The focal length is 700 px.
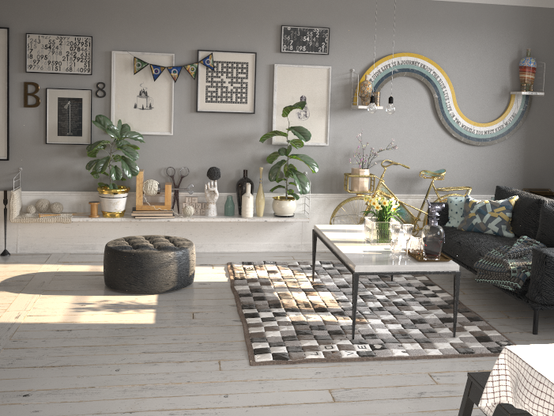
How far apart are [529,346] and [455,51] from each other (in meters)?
5.37

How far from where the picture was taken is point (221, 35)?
6796mm

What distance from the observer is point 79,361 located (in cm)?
421

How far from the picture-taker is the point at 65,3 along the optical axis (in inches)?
258

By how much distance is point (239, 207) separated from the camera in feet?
22.8

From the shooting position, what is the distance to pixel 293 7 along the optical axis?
6842 millimetres

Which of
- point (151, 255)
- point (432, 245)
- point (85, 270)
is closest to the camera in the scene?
point (432, 245)

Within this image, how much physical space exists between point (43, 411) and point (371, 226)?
2534 millimetres

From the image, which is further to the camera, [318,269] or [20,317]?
[318,269]

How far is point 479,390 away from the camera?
2828 millimetres

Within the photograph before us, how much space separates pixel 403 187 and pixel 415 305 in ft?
7.07

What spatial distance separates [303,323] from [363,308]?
0.61 metres

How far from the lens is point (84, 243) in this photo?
274 inches

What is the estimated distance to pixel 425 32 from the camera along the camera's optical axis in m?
7.06

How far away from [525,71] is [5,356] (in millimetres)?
5533

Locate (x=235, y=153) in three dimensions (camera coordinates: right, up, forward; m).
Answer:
(-0.42, 0.55, 7.00)

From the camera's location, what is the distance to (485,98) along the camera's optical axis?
726 cm

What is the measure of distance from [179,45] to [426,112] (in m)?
2.61

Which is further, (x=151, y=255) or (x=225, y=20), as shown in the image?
(x=225, y=20)

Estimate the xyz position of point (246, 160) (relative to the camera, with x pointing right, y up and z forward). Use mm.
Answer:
(-300, 481, 7028)

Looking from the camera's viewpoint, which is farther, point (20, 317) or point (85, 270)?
point (85, 270)

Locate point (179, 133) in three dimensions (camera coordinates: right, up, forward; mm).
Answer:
(-960, 736, 6899)

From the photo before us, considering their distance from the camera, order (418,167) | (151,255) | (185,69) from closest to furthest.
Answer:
(151,255), (185,69), (418,167)
